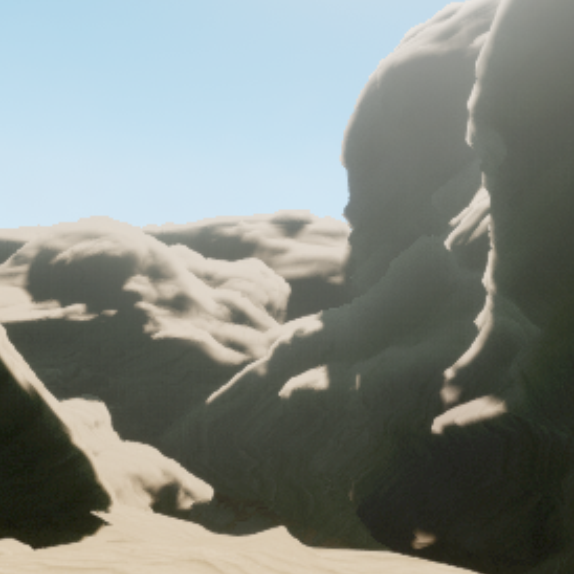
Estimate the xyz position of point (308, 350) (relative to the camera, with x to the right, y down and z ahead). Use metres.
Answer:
(1.50, 5.83, 62.62)

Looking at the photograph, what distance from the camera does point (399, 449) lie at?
4349 centimetres

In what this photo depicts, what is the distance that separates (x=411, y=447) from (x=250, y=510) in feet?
72.7

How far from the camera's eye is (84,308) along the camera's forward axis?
58.1 m

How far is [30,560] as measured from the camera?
5201mm

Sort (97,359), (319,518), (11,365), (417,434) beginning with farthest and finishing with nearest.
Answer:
(97,359) > (319,518) > (417,434) > (11,365)

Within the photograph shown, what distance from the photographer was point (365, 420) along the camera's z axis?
4974 cm

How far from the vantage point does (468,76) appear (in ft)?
244

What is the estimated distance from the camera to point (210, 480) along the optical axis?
6286 centimetres

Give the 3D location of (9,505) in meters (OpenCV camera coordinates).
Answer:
(-6.56, 5.14, 14.99)

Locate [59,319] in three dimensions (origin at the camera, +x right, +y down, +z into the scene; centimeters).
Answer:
(-2003, 285, 5607)

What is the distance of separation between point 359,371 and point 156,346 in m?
21.3

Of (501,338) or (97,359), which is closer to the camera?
(501,338)

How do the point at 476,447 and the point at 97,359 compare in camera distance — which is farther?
the point at 97,359

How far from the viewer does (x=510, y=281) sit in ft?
97.3

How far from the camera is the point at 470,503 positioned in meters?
35.8

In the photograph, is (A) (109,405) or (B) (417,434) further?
(A) (109,405)

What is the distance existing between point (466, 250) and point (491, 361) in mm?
11364

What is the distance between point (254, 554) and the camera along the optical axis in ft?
19.8

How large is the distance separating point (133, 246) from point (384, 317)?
2607 cm

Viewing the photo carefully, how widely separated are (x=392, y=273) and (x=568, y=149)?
3308cm

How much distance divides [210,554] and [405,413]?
39.1 metres

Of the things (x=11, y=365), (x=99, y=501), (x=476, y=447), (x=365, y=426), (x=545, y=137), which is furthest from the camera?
(x=365, y=426)
